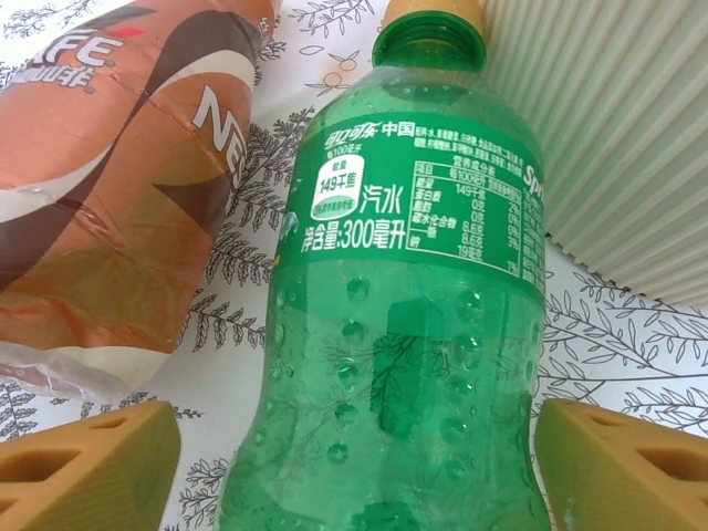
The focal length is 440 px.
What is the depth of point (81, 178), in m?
0.085
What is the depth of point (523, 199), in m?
0.083
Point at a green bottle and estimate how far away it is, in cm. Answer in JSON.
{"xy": [404, 299], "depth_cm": 7.4}
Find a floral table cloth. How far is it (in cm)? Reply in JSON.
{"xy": [256, 332], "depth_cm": 13.2}
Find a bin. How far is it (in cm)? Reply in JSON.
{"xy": [618, 122], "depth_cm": 9.0}
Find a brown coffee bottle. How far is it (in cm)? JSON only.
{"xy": [121, 187], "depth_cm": 9.0}
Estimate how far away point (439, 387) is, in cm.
7.1
